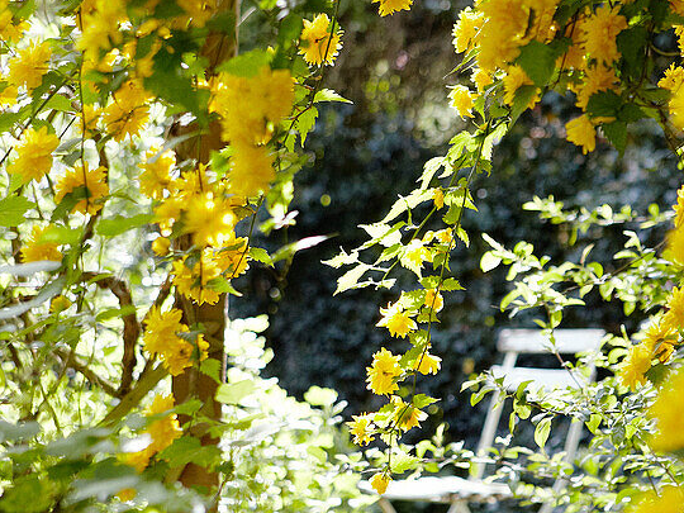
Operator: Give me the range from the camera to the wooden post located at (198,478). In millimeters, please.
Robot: about 2960mm
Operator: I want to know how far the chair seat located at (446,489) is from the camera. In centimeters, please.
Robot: about 420.9cm
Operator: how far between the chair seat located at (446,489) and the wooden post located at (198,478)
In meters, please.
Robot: about 1.311m
